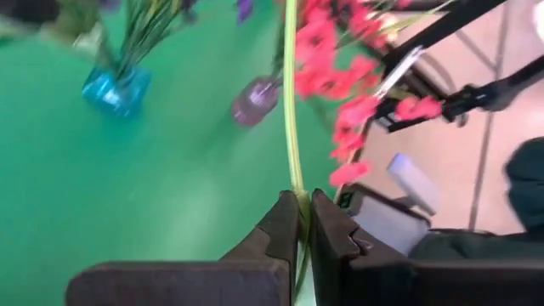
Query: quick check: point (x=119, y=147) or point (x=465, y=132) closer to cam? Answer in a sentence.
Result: Of point (x=119, y=147) and point (x=465, y=132), nearest the camera position is point (x=119, y=147).
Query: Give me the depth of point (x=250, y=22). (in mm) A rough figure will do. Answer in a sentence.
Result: The depth of point (x=250, y=22) is 588 mm.
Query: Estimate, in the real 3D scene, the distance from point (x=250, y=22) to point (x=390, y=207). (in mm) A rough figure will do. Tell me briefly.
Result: Straight-line distance, point (x=250, y=22) to point (x=390, y=207): 495 mm.
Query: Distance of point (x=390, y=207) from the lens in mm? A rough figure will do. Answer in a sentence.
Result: From where the picture was taken, point (x=390, y=207) is about 581 mm away.
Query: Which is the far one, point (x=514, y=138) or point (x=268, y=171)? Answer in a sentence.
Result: When point (x=514, y=138) and point (x=268, y=171) are compared by camera distance, the farther is point (x=514, y=138).
